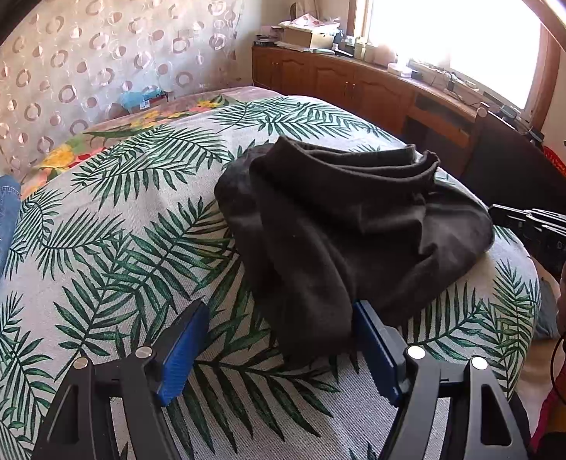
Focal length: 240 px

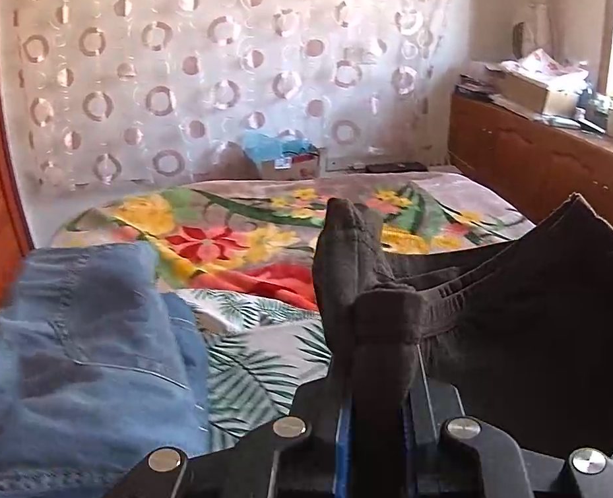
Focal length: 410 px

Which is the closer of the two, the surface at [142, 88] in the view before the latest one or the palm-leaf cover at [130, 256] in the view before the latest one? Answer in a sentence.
The palm-leaf cover at [130, 256] in the view before the latest one is closer to the camera.
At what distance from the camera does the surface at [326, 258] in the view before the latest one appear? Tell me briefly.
Looks like 0.101 m.
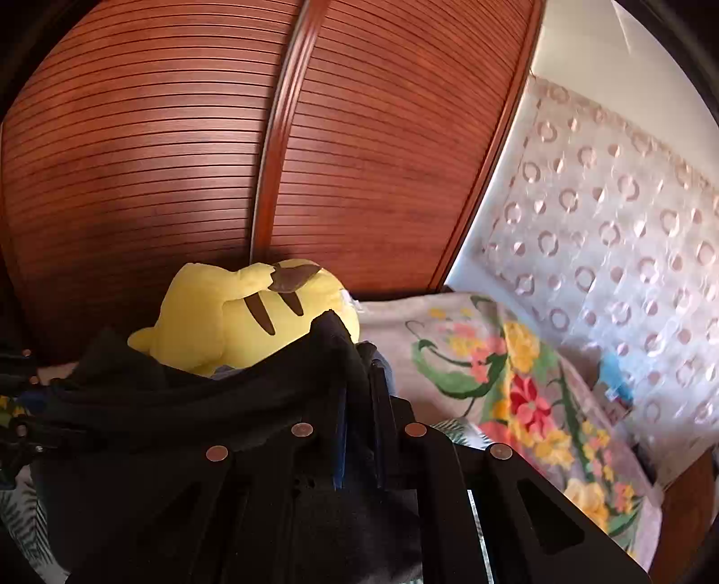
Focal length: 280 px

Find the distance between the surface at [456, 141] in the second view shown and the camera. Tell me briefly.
Depth: 1.917 m.
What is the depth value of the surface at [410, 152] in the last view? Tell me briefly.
0.650 m.
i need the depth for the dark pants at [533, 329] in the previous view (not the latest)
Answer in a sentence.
That's 0.131 m.
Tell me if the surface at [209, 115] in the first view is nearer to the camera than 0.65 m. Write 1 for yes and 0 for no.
1
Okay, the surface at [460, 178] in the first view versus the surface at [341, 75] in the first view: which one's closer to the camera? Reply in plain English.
The surface at [460, 178] in the first view, by the look of it.
